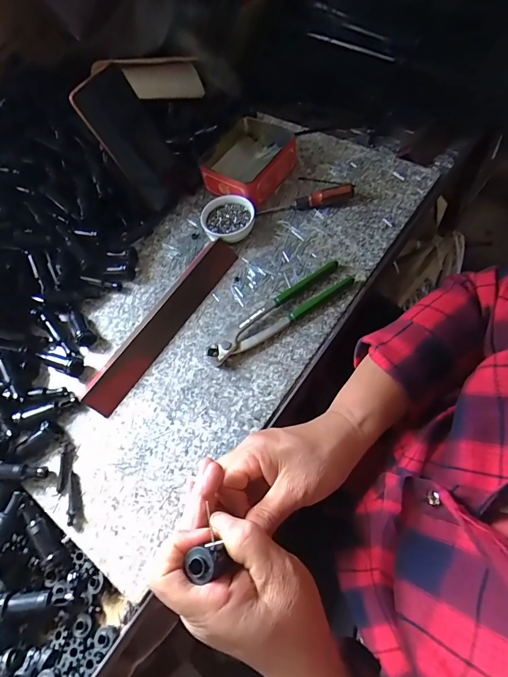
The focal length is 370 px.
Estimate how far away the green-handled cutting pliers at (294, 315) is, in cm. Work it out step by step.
Opposite edges: (215, 366), (354, 276)
Real size parallel to the image plane ≈ 19.7 cm
Size in pixels = sqrt((354 - 215)^2 + (366 - 276)^2) = 166 px
Depth = focal length * real size / size in pixels = 370 * 19.7 / 166 = 43.9 cm
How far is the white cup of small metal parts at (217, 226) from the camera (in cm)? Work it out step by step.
Opposite edges: (200, 219), (254, 219)
Real size parallel to the image plane ≈ 7.6 cm
Size in pixels = 254 - 200 = 54 px
Depth = focal length * real size / size in pixels = 370 * 7.6 / 54 = 52.1 cm
